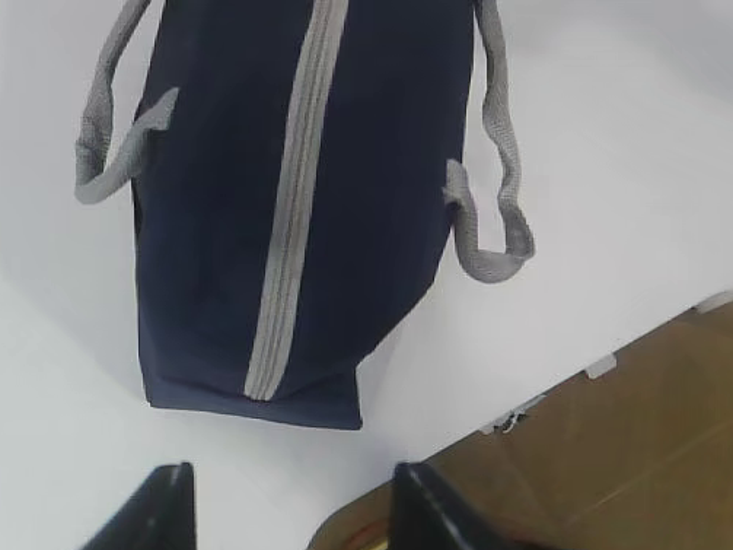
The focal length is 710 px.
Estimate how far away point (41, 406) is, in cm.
44.1
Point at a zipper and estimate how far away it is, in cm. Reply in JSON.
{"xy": [273, 342], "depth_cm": 29.4}
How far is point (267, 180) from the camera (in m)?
0.275
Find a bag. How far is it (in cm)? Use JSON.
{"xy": [244, 285], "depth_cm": 28.7}
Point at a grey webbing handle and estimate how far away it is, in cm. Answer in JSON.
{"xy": [487, 266], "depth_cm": 33.8}
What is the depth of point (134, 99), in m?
0.511
